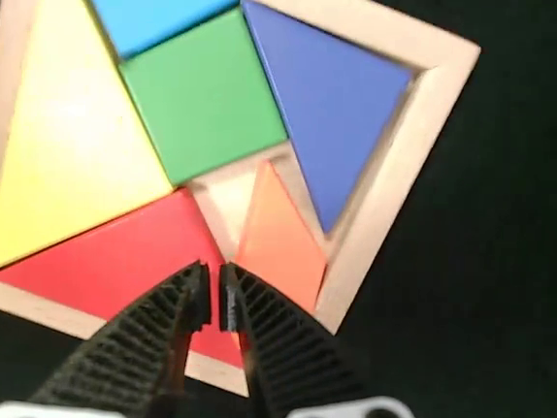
farther from camera (the light blue triangle near (164, 13) vs the red triangle near (120, 269)):
red triangle
estimated depth of the square wooden tray near (441, 65) (centimetres):
11.2
